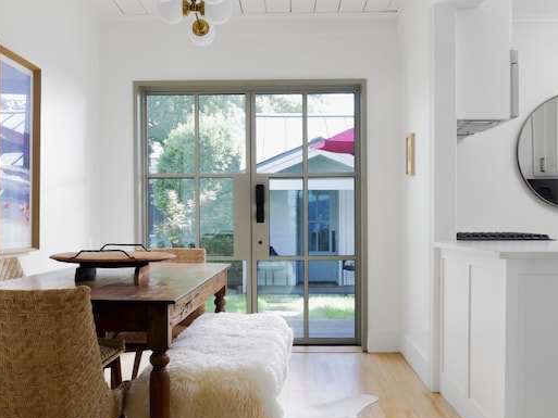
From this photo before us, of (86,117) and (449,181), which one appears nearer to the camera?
(449,181)

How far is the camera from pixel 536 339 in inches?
82.9

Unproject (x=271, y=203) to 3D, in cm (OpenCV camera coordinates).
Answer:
(-6, -5, 428)

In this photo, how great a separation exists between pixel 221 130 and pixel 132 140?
72 centimetres

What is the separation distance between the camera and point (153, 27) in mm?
4166

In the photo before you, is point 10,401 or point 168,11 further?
point 168,11

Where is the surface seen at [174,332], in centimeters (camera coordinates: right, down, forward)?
(-59, 70, 294)

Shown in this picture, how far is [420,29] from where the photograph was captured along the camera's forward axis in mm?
3421

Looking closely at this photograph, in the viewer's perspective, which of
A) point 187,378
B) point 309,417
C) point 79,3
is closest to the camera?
point 187,378

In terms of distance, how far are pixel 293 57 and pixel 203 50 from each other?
721mm

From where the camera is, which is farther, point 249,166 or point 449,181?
point 249,166

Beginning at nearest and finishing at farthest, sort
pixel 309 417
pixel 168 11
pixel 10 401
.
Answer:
pixel 10 401 < pixel 168 11 < pixel 309 417

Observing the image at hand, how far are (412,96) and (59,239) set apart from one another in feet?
8.63

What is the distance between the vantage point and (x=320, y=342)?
167 inches

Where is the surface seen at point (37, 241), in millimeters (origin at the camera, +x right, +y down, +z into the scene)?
(-1426, 193, 3076)

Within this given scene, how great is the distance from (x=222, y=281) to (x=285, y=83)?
6.49ft

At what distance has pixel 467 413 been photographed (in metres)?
2.56

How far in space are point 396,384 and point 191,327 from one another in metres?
1.47

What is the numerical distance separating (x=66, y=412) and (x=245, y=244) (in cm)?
271

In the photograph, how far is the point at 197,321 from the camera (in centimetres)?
265

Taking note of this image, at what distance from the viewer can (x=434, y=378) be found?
3.11 meters

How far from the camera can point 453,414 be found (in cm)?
272

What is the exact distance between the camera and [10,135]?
110 inches
